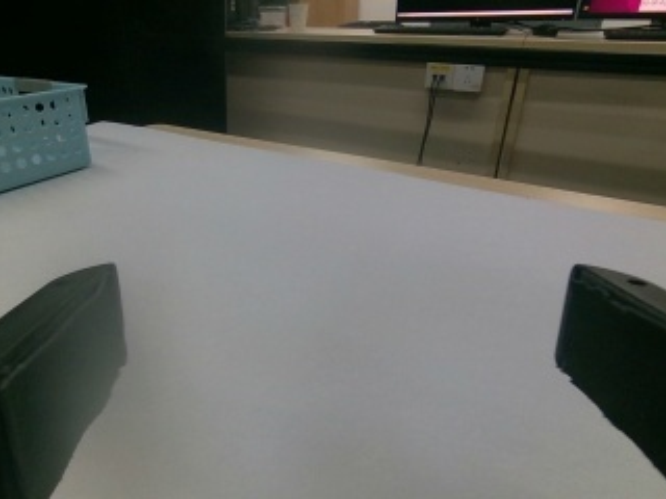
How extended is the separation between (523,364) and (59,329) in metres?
0.217

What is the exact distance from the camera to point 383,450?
0.595 feet

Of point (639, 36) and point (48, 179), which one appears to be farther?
point (639, 36)

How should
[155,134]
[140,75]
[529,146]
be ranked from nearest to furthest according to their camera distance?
[155,134]
[140,75]
[529,146]

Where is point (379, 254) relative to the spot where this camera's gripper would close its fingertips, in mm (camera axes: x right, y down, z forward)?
(32, -3, 209)

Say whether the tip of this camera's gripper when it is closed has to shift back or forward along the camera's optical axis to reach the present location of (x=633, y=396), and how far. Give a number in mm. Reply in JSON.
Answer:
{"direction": "back", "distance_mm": 41}

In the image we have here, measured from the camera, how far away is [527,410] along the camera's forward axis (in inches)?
8.01

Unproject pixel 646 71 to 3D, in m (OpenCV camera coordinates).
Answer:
(0.808, -0.462, 1.228)

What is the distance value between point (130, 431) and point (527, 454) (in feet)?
0.525

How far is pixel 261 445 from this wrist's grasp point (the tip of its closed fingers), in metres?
0.103

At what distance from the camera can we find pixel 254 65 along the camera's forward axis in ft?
5.525

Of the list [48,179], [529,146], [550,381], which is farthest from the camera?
[529,146]

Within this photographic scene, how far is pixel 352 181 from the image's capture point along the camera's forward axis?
17.75 inches

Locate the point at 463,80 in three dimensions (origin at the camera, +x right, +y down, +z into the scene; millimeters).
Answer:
(392, -515, 1401)

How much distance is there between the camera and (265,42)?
1.627m

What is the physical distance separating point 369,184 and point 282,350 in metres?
0.252

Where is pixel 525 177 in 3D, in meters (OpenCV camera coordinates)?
(0.604, -0.227, 1.474)

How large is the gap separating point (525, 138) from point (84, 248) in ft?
4.567

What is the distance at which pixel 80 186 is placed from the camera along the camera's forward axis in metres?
0.418

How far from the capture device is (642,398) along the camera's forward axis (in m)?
0.071

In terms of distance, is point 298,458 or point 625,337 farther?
point 298,458

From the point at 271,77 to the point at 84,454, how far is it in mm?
1680

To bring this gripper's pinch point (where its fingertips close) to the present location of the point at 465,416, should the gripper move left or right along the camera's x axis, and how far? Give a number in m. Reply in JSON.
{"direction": "right", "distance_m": 0.056}

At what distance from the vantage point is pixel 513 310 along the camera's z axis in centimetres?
26.8

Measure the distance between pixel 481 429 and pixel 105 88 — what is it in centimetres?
120.7

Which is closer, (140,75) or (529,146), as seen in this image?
(140,75)

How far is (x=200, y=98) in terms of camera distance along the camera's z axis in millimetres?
1366
